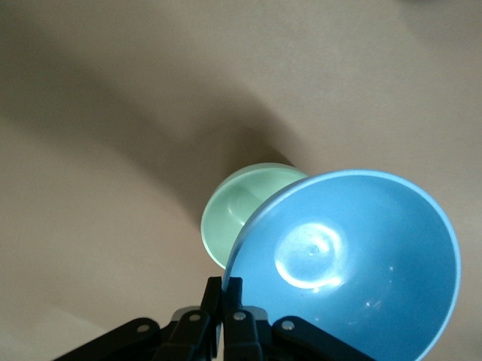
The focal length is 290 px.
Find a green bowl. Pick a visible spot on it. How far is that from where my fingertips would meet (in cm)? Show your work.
Where the fingertips would meet: pixel (225, 293), depth: about 16.4 cm
Green bowl: pixel (241, 207), depth: about 32.2 cm
Ahead = object depth - fingertip depth = 32.2 - 16.4 = 15.8 cm
Right of the fingertips: about 0.8 cm
Down from the fingertips: about -3.6 cm
Distance = sqrt(ahead^2 + right^2 + down^2) = sqrt(15.8^2 + 0.8^2 + (-3.6)^2) = 16.2 cm
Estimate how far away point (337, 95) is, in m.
0.290
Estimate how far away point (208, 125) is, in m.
0.296
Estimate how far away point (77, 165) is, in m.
0.304
